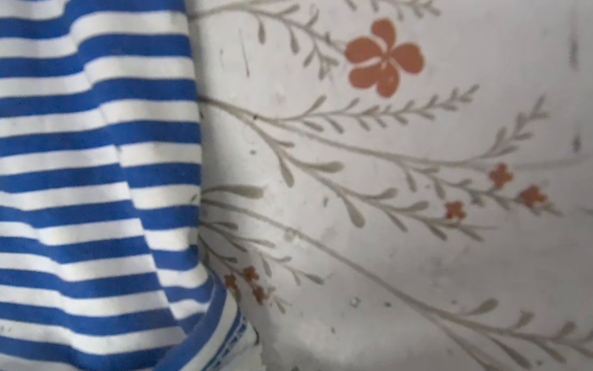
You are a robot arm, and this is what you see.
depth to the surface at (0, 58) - 10 centimeters
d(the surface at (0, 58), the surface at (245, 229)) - 7 centimeters
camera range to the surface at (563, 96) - 9 centimeters
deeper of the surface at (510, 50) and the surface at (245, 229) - the surface at (245, 229)
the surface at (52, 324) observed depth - 11 centimeters
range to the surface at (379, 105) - 10 centimeters
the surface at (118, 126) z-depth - 10 centimeters
